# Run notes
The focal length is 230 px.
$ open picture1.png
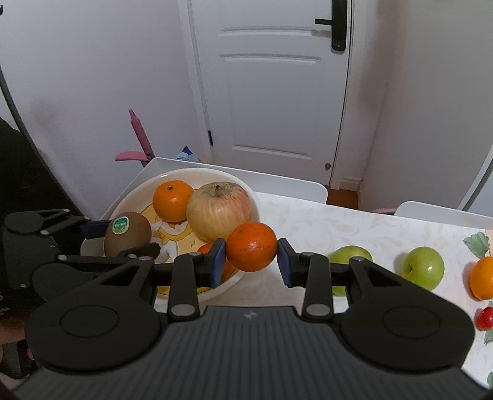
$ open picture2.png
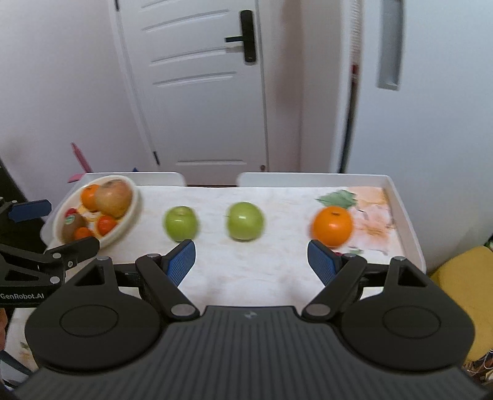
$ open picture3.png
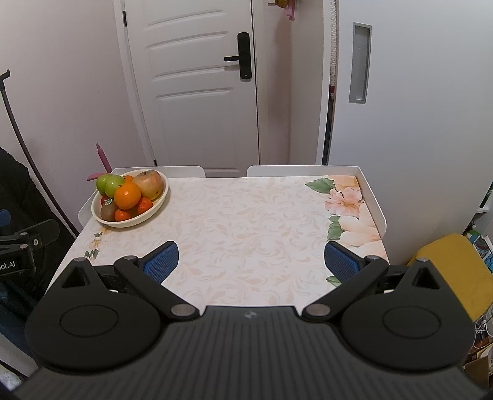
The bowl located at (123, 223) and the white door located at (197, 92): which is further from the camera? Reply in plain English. The white door is deeper.
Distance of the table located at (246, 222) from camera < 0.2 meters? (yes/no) No
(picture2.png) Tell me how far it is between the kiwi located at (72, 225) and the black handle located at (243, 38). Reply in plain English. About 1.053 meters apart.
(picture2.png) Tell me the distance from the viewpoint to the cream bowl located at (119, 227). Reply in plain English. Its depth is about 0.328 meters.
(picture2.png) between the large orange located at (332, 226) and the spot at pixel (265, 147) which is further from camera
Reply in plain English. The spot at pixel (265, 147) lies farther out.
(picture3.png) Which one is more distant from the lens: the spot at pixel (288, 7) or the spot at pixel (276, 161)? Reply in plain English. The spot at pixel (276, 161) is deeper.
